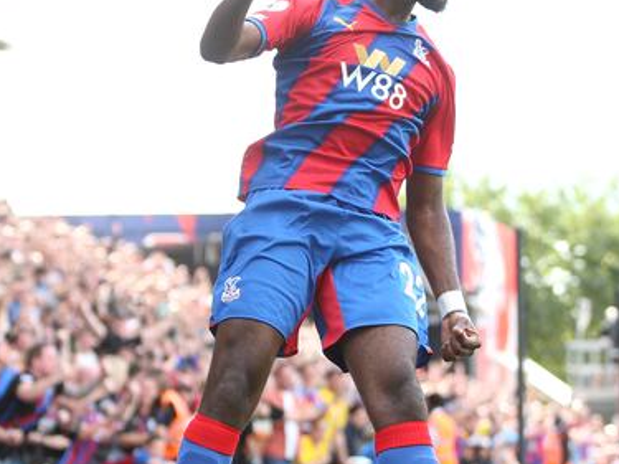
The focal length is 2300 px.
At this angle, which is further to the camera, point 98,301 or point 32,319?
point 98,301

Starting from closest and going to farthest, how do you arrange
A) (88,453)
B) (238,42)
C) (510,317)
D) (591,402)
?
(238,42) < (88,453) < (510,317) < (591,402)

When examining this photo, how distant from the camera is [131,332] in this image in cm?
2233

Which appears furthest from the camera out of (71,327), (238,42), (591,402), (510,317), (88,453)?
(591,402)

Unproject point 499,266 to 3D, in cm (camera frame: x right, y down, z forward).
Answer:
(333, 61, 4021)

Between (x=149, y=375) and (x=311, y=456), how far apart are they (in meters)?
2.34

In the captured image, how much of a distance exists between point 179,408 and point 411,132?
11502mm

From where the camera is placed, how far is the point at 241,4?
645cm

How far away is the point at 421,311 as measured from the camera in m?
7.03

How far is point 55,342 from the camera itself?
20703mm

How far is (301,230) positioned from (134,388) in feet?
38.2

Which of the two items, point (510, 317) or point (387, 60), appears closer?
point (387, 60)

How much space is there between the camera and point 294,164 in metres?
6.83

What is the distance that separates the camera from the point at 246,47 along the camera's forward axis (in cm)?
659

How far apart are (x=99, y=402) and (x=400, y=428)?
11619 mm

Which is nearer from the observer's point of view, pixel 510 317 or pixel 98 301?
pixel 98 301

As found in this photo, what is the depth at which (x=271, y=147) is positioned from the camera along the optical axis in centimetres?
689

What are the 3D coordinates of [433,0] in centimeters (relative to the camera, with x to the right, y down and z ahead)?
(37, -69, 691)

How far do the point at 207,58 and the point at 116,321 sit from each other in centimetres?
1646

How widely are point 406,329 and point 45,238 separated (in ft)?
68.4

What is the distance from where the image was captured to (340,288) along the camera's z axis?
6732 mm

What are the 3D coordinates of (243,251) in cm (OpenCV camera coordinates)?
(-19, 6, 668)

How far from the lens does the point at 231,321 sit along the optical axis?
6586 millimetres
